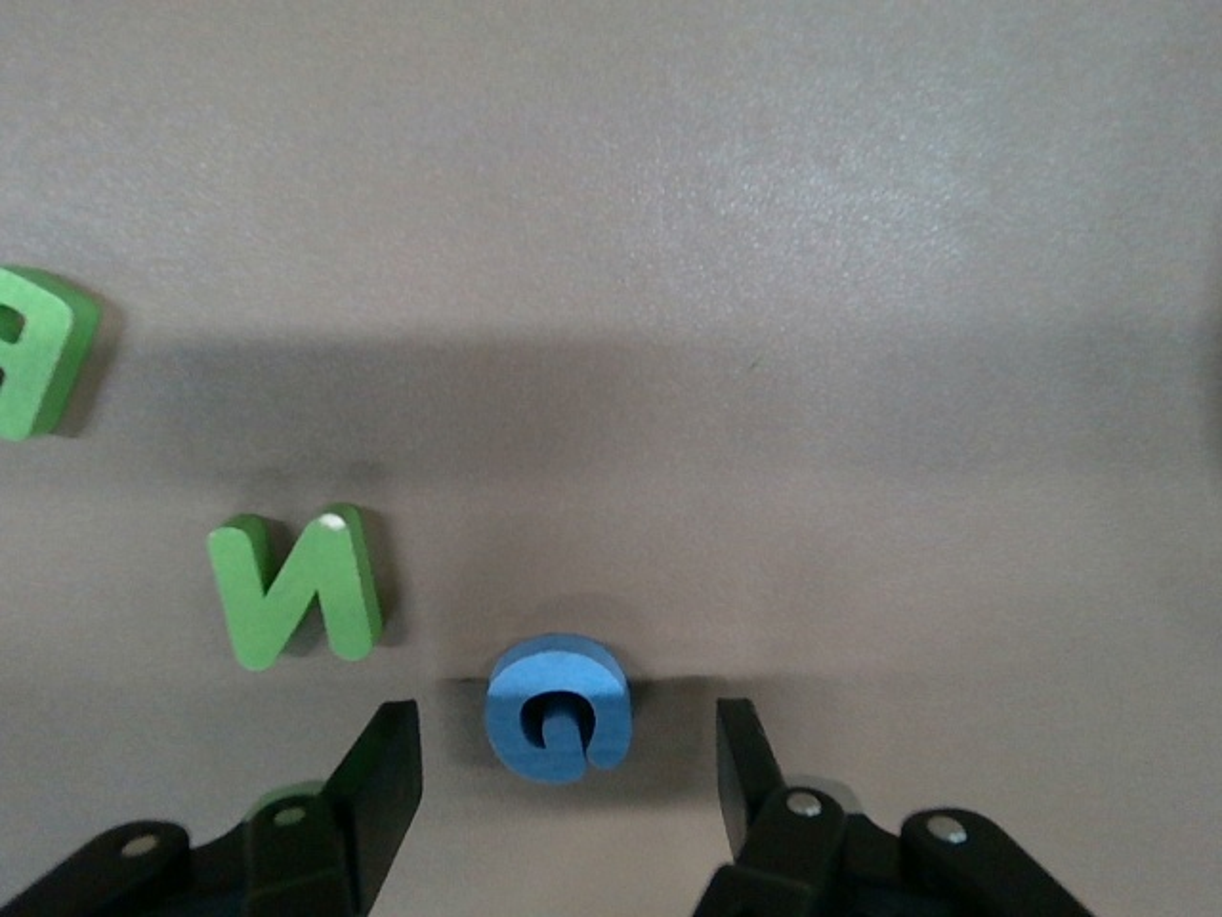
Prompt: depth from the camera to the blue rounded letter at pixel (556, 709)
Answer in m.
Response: 0.158 m

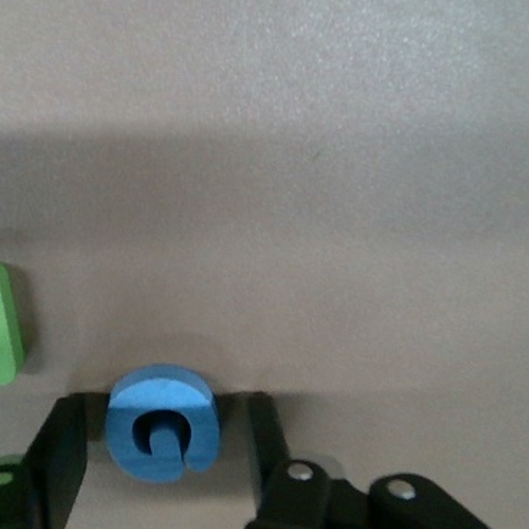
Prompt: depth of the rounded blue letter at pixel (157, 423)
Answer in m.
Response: 0.150 m

